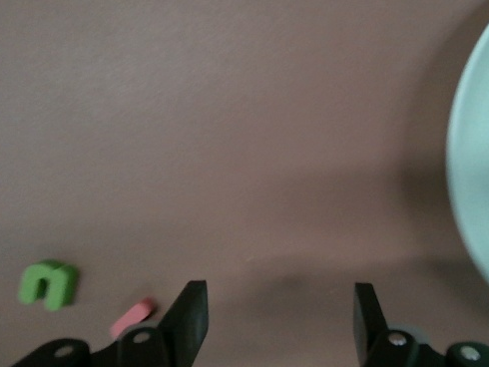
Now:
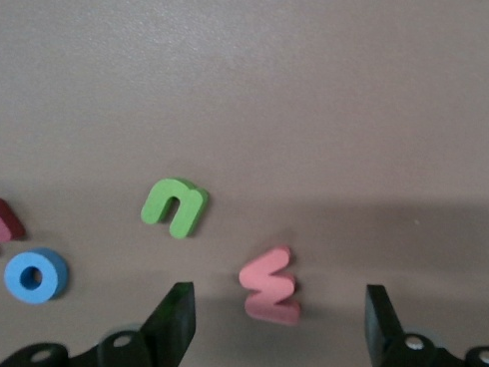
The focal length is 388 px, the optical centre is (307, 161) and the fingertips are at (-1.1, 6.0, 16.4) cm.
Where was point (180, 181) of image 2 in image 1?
[45, 264]
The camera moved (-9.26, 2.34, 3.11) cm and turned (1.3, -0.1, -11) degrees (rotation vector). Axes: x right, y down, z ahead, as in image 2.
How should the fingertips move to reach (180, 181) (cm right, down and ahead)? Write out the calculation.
In image 1: (45, 264)
Lens distortion: small
Without the rotation = (45, 264) rotated by (-1.3, 0.1, 11) degrees = (29, 221)
Parallax in x = 29 - 180 = -151 px
Pixels from centre = 29 - 307 = -278 px
Depth = (focal length * move right - pixels from centre * move ahead) / parallax = (388 * (-9.26) - (-278) * 3.11) / (-151) = (-3592.88 - (-864.58)) / (-151) = -2728.3 / (-151) = 18.1 cm
Right of the camera = (x - centre x) * depth / focal length = (180 - 307) * 18.1 / 388 = -5.9 cm
Down from the camera = (y - centre y) * depth / focal length = (181 - 161) * 18.1 / 388 = 0.9 cm
From the fingertips = (right, down, depth) - fingertips = (-5.9, 0.9, 18.1) - (-1.1, 6.0, 16.4) = (-4.8, -5.1, 1.7) cm
Would closing now pinch that exact spot? no
